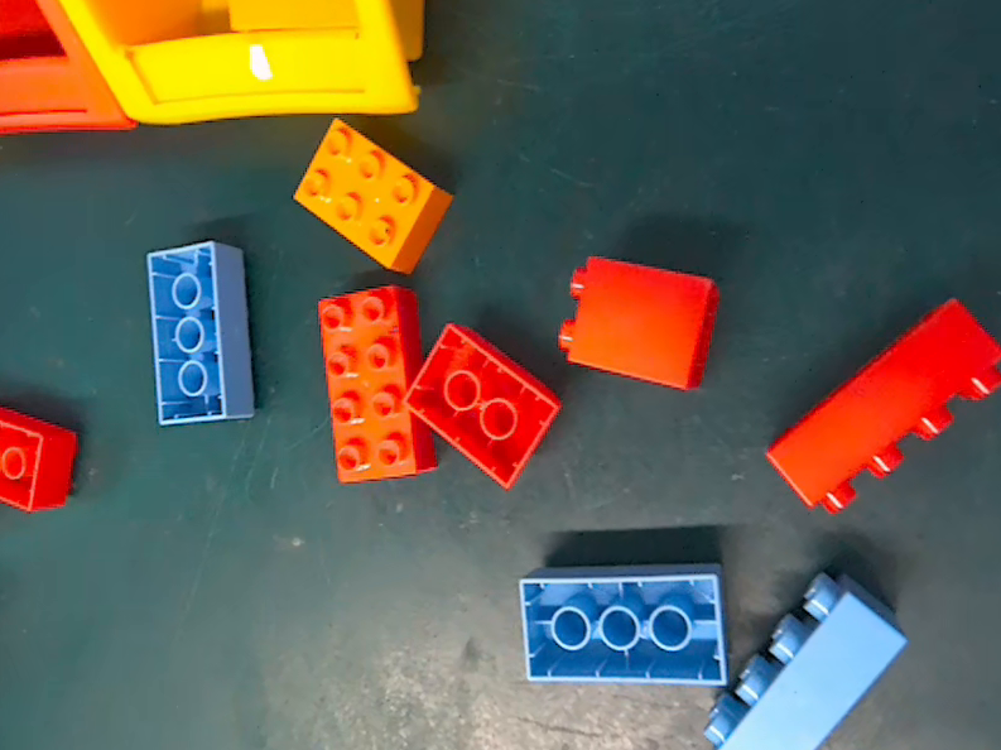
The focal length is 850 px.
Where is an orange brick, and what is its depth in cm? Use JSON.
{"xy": [364, 192], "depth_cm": 30.6}
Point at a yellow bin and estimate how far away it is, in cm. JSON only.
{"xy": [313, 49], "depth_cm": 28.7}
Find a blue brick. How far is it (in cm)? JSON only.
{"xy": [835, 649], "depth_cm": 23.8}
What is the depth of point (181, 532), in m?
0.36
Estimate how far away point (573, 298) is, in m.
0.27
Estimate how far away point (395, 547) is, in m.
0.32
